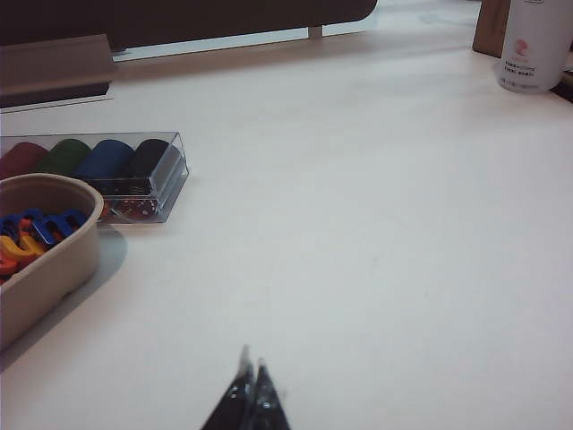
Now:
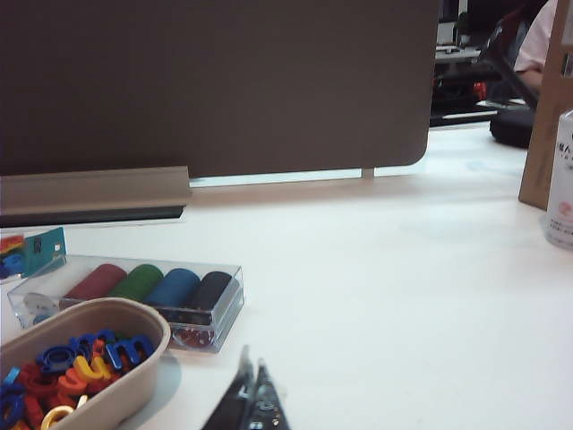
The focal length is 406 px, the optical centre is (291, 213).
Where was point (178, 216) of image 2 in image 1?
[104, 93]
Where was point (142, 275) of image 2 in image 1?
[66, 150]
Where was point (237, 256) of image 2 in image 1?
[175, 126]
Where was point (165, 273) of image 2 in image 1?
[92, 146]
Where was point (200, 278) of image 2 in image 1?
[134, 148]
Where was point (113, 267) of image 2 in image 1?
[30, 145]
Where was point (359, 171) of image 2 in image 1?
[306, 31]
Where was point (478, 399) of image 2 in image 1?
[432, 234]
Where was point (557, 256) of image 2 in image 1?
[510, 100]
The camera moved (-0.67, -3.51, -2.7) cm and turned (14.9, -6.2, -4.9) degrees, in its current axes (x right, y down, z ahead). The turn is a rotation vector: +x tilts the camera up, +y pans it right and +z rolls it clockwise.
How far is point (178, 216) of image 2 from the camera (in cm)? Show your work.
Match in image 1: (104, 93)
Lens distortion: small
Corrected for the turn = (104, 93) rotated by (-14.9, 6.2, 4.9) degrees = (167, 192)
Shift in y = 192 - 216 = -24 px
Pixels from centre = 192 - 213 = -21 px
Depth = (focal length * move down - pixels from centre * move ahead) / shift = (406 * (-3.51) - (-21) * (-2.7)) / (-24) = (-1425.06 - 56.7) / (-24) = -1481.76 / (-24) = 61.7 cm
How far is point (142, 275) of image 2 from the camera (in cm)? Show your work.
Match in image 1: (66, 150)
Lens distortion: small
Corrected for the turn = (66, 150) rotated by (-14.9, 6.2, 4.9) degrees = (124, 241)
Shift in y = 241 - 275 = -34 px
Pixels from centre = 241 - 213 = 28 px
Depth = (focal length * move down - pixels from centre * move ahead) / shift = (406 * (-3.51) - 28 * (-2.7)) / (-34) = (-1425.06 - (-75.6)) / (-34) = -1349.46 / (-34) = 39.7 cm
